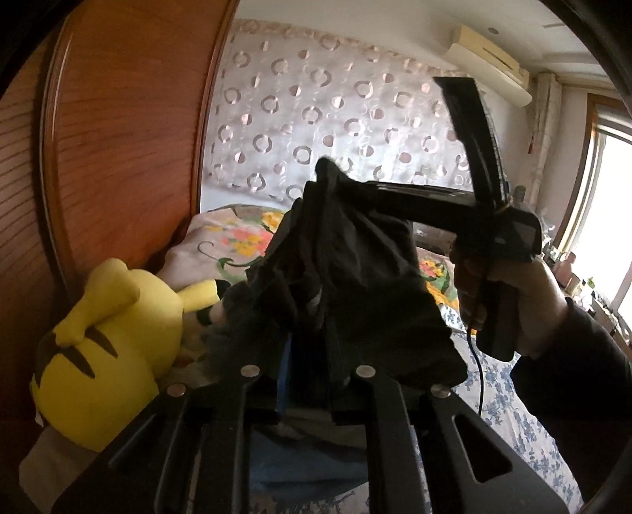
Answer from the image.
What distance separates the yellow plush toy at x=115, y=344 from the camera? 249 millimeters.
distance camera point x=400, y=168 1646 millimeters.
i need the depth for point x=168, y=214 728 millimeters.
